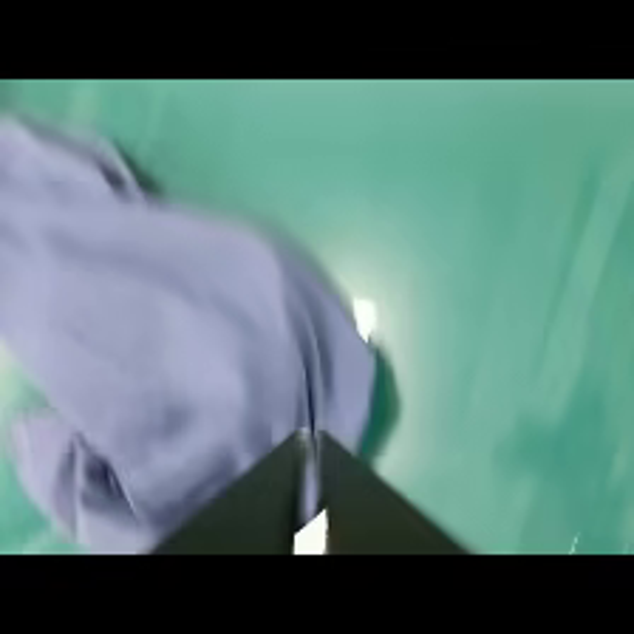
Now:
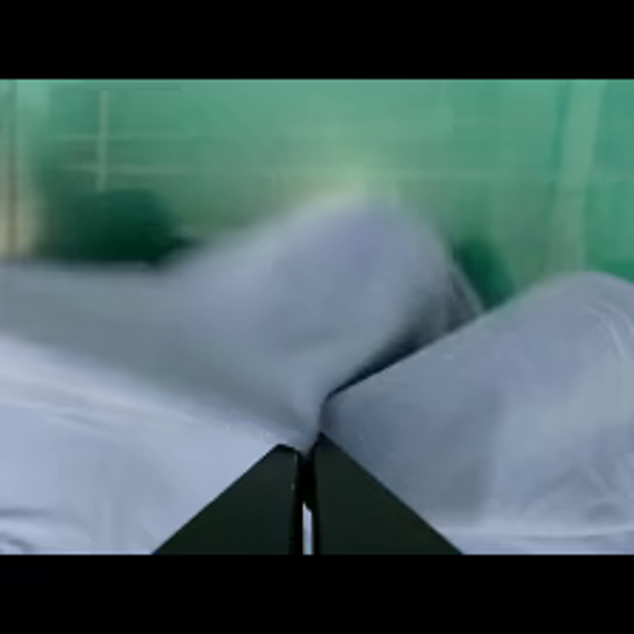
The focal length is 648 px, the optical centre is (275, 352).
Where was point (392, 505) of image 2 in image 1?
on the gripper
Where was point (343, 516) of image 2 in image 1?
on the gripper
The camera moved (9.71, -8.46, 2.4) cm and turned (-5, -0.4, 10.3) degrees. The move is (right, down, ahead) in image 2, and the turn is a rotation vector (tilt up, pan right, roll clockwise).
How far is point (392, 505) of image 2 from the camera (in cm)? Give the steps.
Same point in image 1: it moves with the camera, so can't triangulate
Depth by eye: about 12.0 cm
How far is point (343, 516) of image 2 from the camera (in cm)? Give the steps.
Same point in image 1: it moves with the camera, so can't triangulate
Depth by eye: about 11.6 cm
